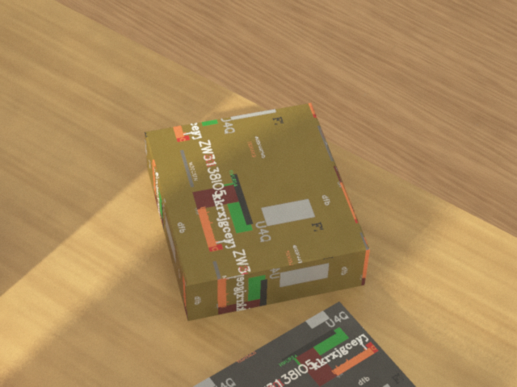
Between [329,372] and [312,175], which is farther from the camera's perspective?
[312,175]

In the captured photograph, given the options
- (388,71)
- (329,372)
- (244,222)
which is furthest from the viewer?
(388,71)

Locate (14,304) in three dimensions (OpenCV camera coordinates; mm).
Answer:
(-105, 48, 520)

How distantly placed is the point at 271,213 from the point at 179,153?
0.05 m

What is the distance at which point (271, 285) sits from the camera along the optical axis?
0.51 metres

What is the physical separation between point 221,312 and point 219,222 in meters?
0.04

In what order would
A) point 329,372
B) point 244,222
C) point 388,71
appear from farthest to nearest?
point 388,71 → point 244,222 → point 329,372

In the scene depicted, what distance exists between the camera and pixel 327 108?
145.0 centimetres

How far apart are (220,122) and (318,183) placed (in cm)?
5.6

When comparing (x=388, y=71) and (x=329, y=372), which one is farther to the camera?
(x=388, y=71)

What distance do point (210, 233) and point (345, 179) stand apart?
8.7 centimetres

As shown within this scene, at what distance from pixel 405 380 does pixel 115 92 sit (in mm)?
218

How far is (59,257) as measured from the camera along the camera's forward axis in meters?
0.54

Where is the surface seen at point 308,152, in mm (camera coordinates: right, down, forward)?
(22, -18, 542)

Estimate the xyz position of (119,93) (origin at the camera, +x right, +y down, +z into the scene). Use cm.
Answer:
(-6.9, -5.0, 60.3)

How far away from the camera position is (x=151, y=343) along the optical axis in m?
0.51

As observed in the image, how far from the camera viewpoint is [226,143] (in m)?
0.55

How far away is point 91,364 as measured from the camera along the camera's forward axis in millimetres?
501

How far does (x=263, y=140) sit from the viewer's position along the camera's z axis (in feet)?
1.79

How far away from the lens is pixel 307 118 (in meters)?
0.56

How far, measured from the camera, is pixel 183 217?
0.52 meters

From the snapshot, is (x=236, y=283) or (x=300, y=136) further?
(x=300, y=136)

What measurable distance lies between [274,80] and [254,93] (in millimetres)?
34
